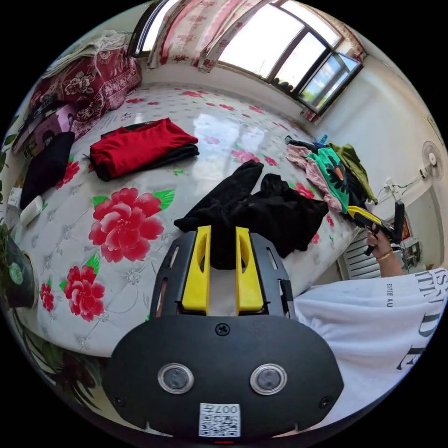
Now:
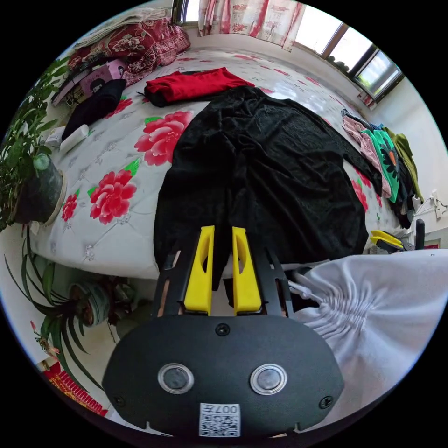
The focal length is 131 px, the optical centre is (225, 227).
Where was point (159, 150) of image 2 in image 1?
[114, 243]
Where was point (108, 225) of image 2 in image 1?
[93, 322]
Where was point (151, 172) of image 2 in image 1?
[112, 270]
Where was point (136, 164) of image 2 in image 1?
[95, 261]
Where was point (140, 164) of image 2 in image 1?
[99, 260]
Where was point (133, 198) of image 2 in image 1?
[104, 297]
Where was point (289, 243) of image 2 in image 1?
hidden
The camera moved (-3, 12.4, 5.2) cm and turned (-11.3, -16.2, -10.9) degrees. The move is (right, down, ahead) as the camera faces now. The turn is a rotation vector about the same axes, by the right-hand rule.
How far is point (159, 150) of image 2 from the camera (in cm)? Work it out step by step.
Same point in image 1: (114, 243)
Lens distortion: too large to triangulate
Depth by eye: about 26.1 cm
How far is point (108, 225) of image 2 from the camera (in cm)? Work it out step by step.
Same point in image 1: (93, 322)
Lens distortion: too large to triangulate
Depth by eye: about 21.3 cm
